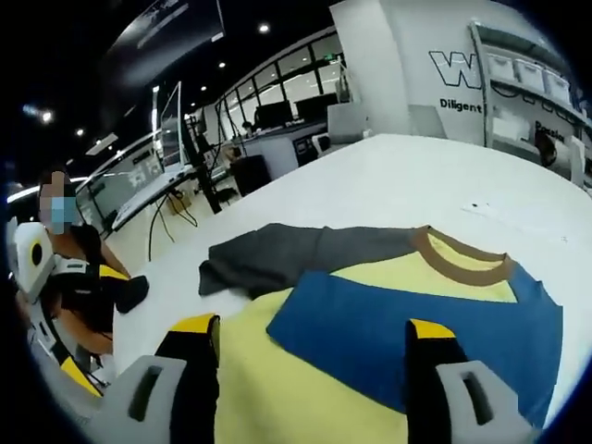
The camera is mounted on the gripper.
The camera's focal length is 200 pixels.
By my estimate, point column 157, row 192 is 0.37 m from the camera.
By my estimate, point column 270, row 199 is 0.43 m from the camera.
By my estimate, point column 235, row 166 is 2.36 m from the camera.
By my estimate, point column 307, row 363 is 0.13 m from the camera.
By my estimate, point column 426, row 205 is 0.27 m from the camera.
By my estimate, point column 374, row 115 is 1.94 m from the camera.
